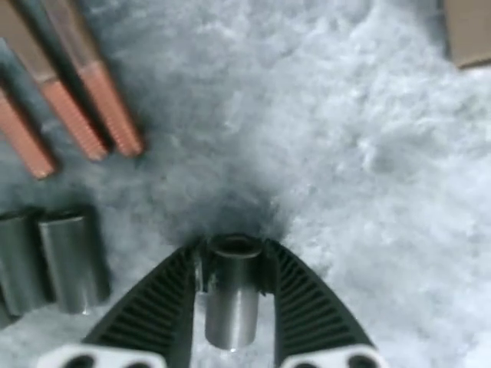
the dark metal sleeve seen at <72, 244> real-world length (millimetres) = 38
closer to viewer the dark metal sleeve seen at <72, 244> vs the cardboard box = cardboard box
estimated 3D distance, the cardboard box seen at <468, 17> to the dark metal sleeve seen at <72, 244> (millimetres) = 143
